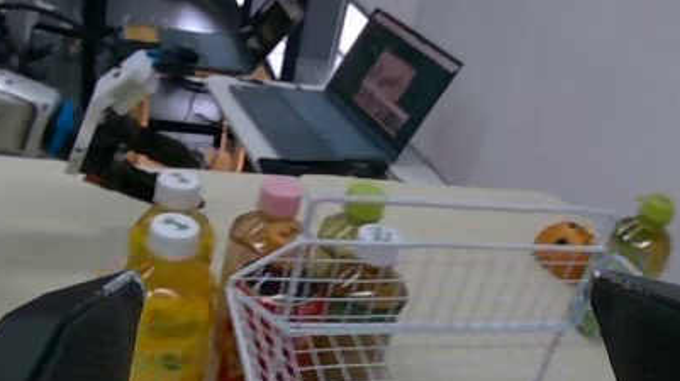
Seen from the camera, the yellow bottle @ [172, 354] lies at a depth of 41.5 cm.
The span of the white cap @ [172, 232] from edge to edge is 2.9 cm.
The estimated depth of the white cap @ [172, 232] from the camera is 39.0 cm.
